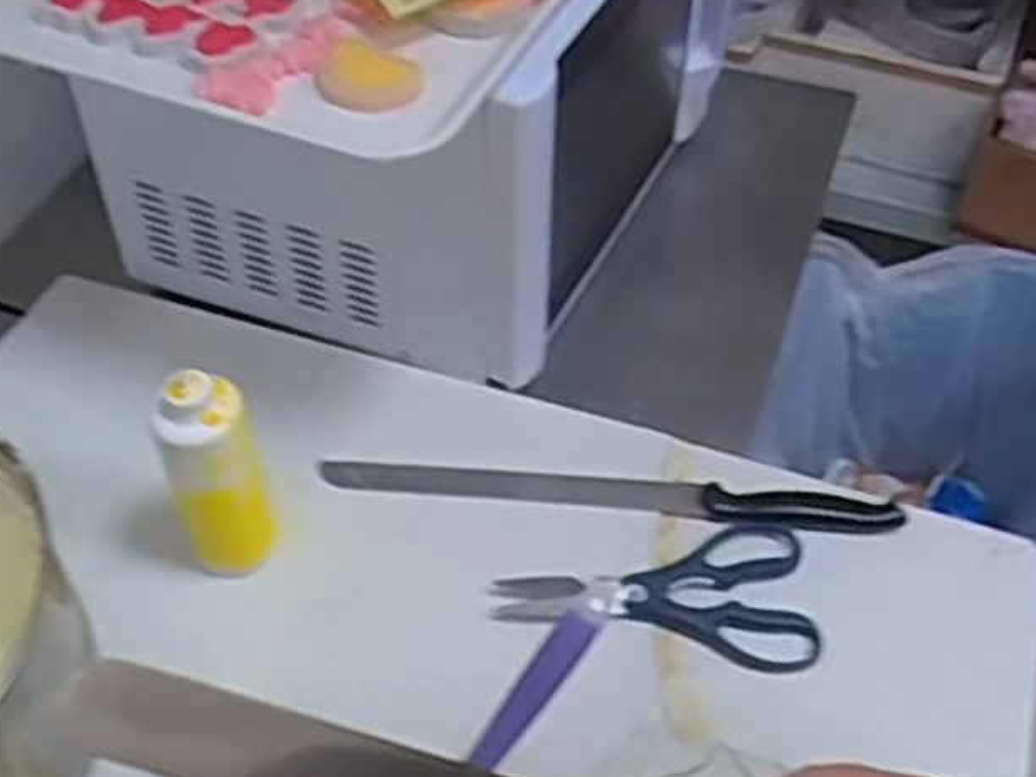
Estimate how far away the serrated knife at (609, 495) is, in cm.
79.4
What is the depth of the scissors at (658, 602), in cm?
75.3
